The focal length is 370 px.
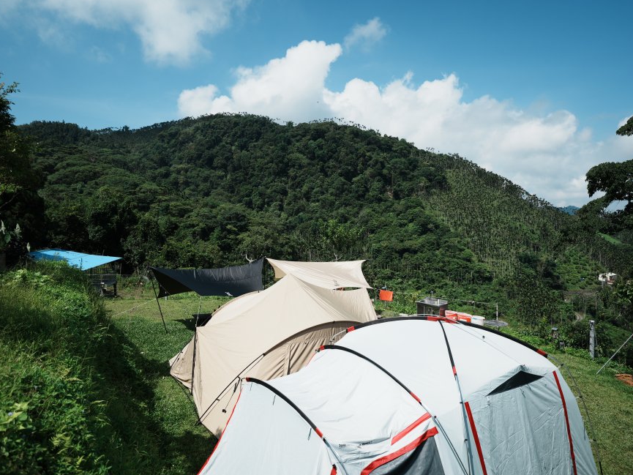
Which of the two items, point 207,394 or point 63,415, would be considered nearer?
point 63,415

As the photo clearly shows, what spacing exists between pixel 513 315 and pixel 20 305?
26.3 meters

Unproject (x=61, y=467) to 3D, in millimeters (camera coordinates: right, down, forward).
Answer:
(-1613, 1453, 2326)

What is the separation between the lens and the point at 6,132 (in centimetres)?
781

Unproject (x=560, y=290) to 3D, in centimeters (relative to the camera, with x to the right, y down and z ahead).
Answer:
(2670, 581, 4078)

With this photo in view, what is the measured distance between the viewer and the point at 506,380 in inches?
129

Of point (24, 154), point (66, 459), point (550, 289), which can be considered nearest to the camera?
point (66, 459)

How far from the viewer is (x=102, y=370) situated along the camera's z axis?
4774mm

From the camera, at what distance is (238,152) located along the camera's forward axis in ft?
208

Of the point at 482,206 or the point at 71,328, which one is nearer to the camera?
the point at 71,328

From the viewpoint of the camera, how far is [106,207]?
2504 cm

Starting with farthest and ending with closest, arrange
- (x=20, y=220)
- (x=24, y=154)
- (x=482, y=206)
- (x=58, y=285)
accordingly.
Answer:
(x=482, y=206) → (x=20, y=220) → (x=24, y=154) → (x=58, y=285)

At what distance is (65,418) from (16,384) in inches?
16.2

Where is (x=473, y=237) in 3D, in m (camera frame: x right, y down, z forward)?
(19.22, -0.05, 45.20)

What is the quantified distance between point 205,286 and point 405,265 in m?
31.4

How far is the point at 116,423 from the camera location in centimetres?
348

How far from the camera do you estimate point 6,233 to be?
6.21m

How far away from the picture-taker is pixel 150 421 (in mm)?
4540

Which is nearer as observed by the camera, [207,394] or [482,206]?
[207,394]

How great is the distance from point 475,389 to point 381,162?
188 ft

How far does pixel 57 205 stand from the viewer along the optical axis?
25126mm

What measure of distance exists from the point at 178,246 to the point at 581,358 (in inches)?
865

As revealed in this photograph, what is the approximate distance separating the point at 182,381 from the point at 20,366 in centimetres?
332
